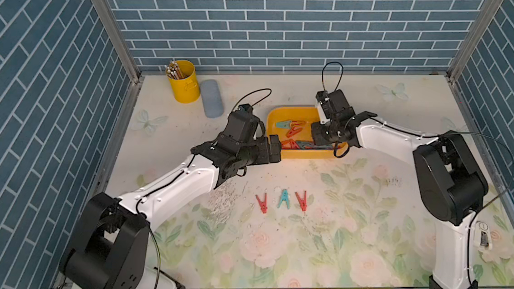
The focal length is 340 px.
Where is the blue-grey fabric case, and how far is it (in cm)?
(212, 101), 112.0 cm
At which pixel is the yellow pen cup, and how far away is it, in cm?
(186, 89), 107.7 cm
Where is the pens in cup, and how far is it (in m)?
(172, 70), 1.000 m
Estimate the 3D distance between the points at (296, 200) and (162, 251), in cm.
36.5
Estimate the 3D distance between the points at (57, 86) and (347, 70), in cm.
92.3
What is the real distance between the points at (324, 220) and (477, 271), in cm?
38.2
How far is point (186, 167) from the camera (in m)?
0.57
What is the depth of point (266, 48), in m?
1.19
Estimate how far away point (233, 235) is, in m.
0.87
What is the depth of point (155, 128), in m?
1.08
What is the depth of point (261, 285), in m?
0.79
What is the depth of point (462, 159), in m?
0.56
